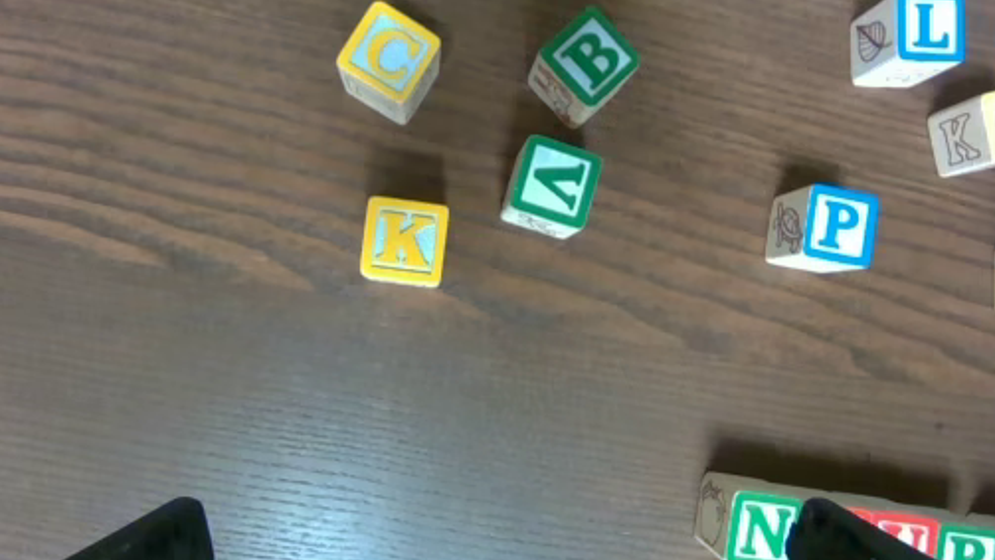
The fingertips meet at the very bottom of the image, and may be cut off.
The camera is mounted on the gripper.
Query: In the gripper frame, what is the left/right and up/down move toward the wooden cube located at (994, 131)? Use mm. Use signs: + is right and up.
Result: (210, 22)
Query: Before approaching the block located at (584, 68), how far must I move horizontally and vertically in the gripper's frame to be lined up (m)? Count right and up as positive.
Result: (0.035, 0.046)
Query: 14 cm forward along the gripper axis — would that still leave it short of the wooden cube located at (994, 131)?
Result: Yep
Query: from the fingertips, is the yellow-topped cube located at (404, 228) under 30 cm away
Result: Yep
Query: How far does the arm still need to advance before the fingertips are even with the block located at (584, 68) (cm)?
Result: 19.3
